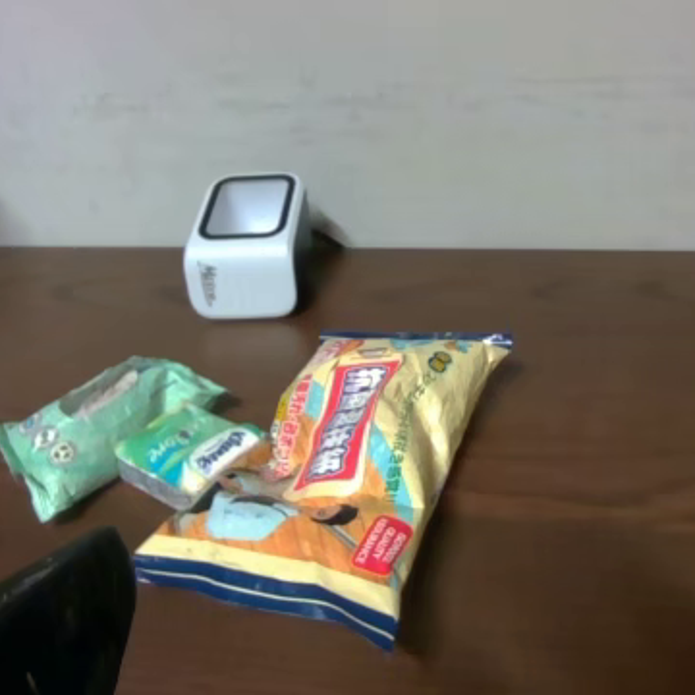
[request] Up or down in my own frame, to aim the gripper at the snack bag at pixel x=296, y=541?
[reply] down
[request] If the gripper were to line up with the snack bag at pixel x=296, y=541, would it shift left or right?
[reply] left
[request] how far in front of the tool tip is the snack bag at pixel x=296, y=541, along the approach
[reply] ~12.6 cm
